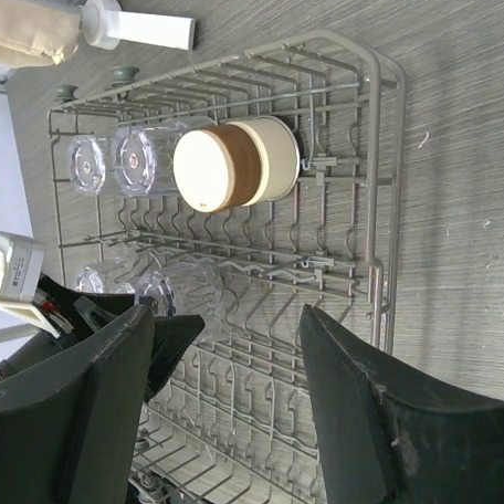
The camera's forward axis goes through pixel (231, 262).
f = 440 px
Q: Where in 3D space is the tan-brown opaque cup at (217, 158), relative to the camera? Use the camera axes x right, y down, z forward and give the answer in cm.
A: (-1.1, -7.8, 32.5)
